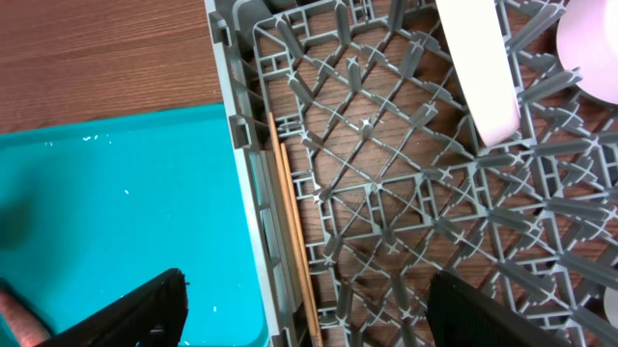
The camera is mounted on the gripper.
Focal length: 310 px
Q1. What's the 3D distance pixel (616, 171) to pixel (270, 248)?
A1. 0.328m

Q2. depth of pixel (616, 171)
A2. 0.289m

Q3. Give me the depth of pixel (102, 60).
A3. 0.415m

